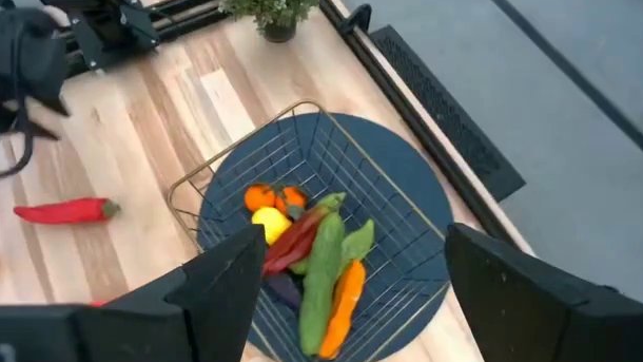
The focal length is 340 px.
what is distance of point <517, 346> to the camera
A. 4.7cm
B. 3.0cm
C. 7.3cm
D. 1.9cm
C
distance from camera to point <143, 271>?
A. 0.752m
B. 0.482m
B
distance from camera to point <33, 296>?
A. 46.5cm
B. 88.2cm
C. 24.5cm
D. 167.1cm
A
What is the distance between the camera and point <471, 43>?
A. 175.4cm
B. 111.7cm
A
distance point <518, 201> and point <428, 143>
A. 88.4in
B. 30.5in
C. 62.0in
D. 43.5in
D
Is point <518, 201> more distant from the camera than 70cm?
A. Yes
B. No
A
